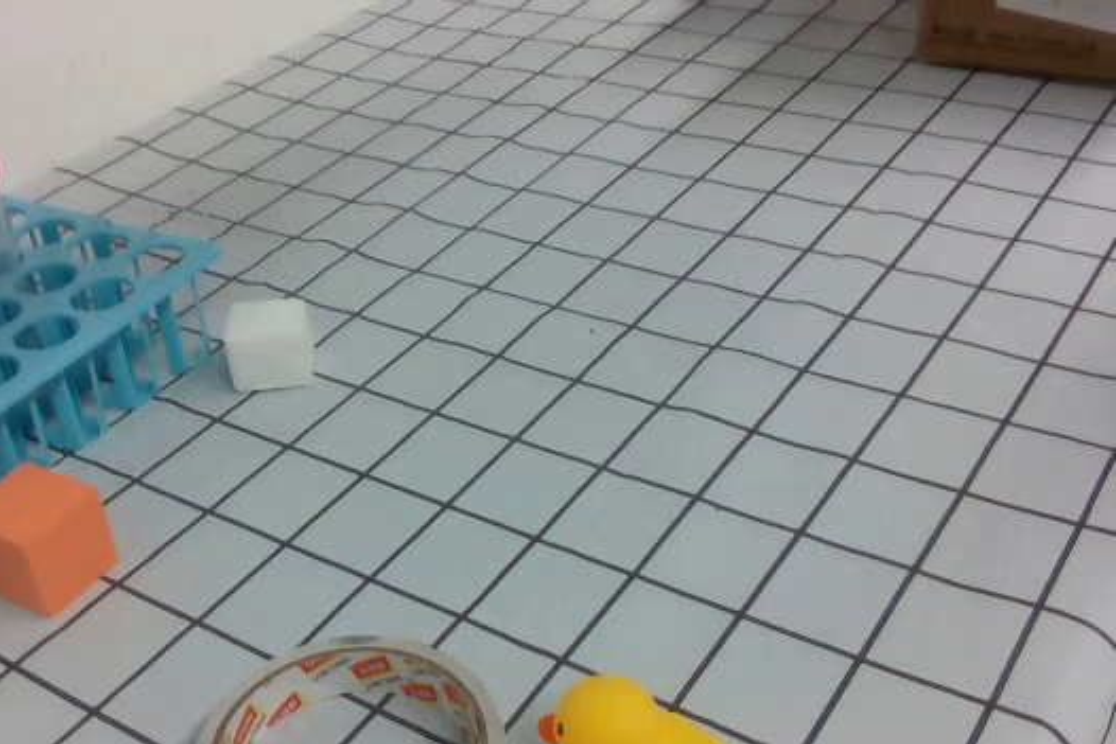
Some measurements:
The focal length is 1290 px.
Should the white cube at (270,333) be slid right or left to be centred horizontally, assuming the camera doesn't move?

right

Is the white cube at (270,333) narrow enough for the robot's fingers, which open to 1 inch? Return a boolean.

false

